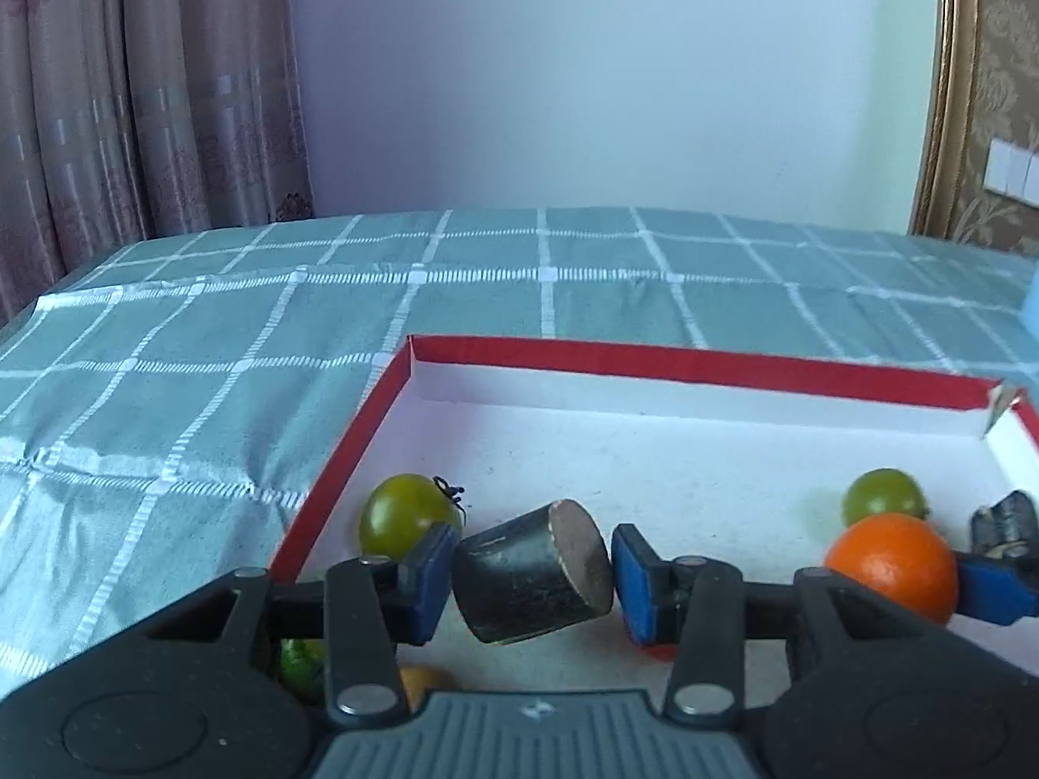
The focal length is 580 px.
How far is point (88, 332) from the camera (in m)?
0.340
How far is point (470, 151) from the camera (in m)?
1.033
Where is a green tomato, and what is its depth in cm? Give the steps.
Position in the image: (405, 504)
Endpoints: (358, 534), (447, 495)
Size in pixels = √((447 − 358)² + (534 − 495)²) = 97 px
True size ≈ 3.2 cm
Depth = focal length × true size ÷ size in pixels = 580 × 3.2 ÷ 97 = 19.1 cm
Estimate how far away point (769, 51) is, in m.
0.795
